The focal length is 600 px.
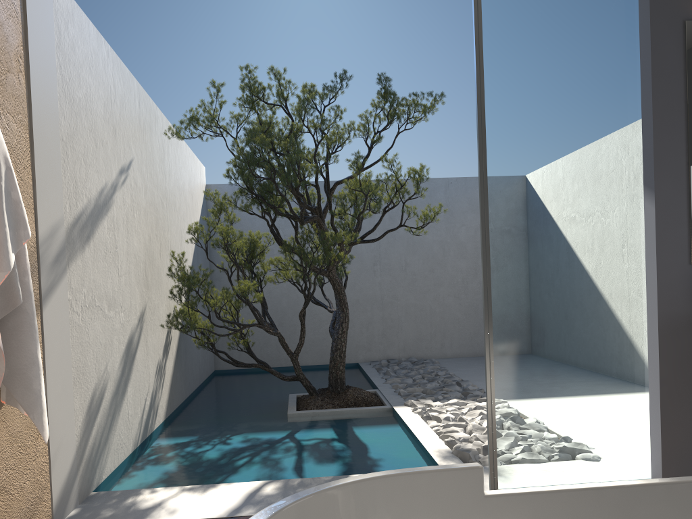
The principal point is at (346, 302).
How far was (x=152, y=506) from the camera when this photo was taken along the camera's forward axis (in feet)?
10.9

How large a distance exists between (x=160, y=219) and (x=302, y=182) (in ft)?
5.57

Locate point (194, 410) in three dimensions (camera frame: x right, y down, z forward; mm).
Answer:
(-1564, 1115, 6189)

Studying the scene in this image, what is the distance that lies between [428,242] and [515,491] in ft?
25.5

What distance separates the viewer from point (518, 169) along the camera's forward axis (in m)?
3.19

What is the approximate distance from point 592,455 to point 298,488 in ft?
5.45

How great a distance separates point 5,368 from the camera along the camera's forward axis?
247 cm

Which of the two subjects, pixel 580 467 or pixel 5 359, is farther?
pixel 580 467

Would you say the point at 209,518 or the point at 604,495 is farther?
the point at 209,518

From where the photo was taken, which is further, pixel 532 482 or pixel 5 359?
pixel 532 482

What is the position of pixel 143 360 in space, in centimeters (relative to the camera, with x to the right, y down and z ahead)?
(-166, 47, 491)

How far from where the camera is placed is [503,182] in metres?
3.18

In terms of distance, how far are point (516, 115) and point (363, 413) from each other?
3.35m

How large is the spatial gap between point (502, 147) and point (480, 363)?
565 cm

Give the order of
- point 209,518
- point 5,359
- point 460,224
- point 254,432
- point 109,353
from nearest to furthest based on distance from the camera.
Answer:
point 5,359, point 209,518, point 109,353, point 254,432, point 460,224

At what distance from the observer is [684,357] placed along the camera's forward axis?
317cm

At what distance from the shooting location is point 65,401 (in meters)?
3.25

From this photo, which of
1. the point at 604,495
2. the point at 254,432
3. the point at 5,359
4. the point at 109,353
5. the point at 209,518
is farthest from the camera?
the point at 254,432

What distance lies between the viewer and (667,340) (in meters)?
3.16

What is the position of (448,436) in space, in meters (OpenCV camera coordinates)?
(0.76, 1.00, 4.44)

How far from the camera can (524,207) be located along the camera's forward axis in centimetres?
320

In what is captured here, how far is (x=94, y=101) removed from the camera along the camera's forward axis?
13.0 feet

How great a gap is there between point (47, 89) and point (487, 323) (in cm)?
265
